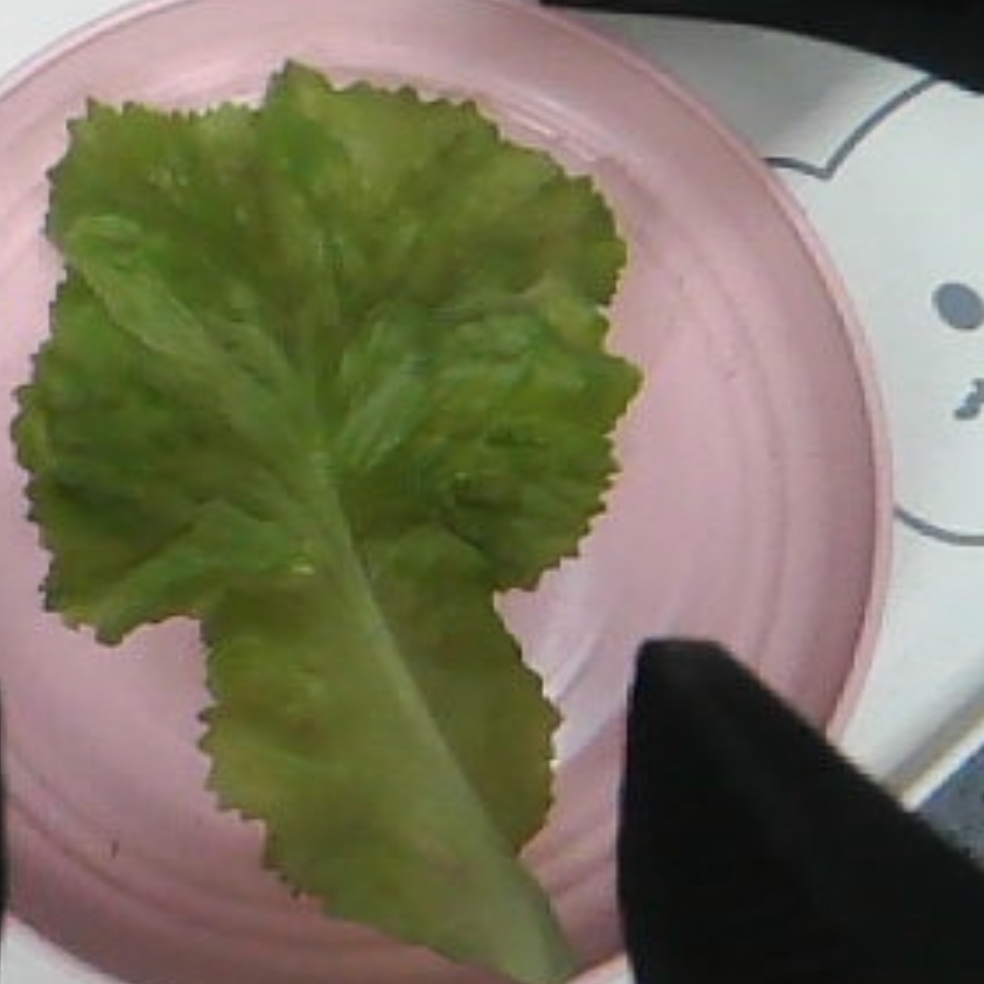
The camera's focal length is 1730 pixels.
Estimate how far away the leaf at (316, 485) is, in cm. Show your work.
Physical size ≈ 15.1 cm
Opposite edges: (275, 866), (360, 86)
Size in pixels = √((360 − 275)² + (866 − 86)²) = 785 px
Distance = focal length × physical size ÷ size in pixels = 1730 × 15.1 ÷ 785 = 33.3 cm
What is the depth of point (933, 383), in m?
0.343
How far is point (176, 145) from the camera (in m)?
0.342
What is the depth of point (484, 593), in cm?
32.3
